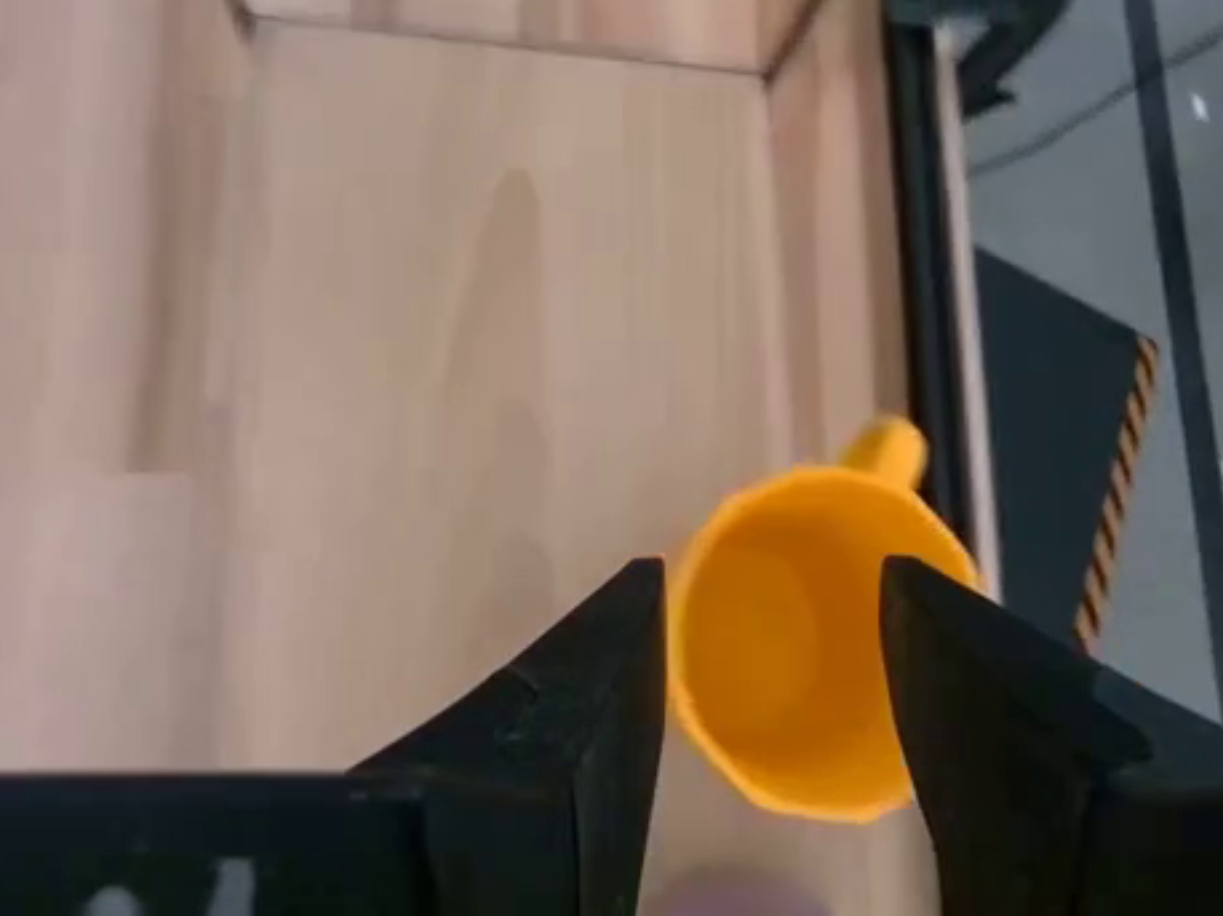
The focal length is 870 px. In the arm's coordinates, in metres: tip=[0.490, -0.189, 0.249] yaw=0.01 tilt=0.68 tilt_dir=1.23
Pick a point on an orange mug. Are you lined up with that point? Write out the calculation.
Orange mug: pixel (789, 655)
Where the gripper would land, going straight down: (570, 646)
Gap right in the picture ≈ 0.072 m
Gap up in the picture ≈ -0.003 m
Picture right, in the arm's axes = (cos(yaw), sin(yaw)) = (cos(0.01), sin(0.01)) = (1.000, 0.010)
Picture up, in the arm's axes = (-sin(yaw), cos(yaw)) = (-0.010, 1.000)
Move = gap right × picture right + gap up × picture up = 0.072 × (1.000, 0.010) + (-0.003) × (-0.010, 1.000) = (0.072, -0.002) m
Target = tip + move = (0.490, -0.189) + (0.072, -0.002) = (0.562, -0.191) m
Length of the move = √(0.072² + (-0.002)²) = 0.072 m
Lined up (within 0.02 m)? 0.072 ≥ 0.02, so no
